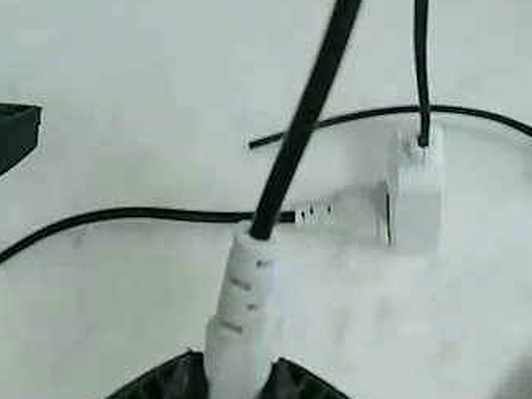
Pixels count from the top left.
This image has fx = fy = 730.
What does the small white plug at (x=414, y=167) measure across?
1.9 centimeters
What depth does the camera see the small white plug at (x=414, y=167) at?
25.8 centimeters
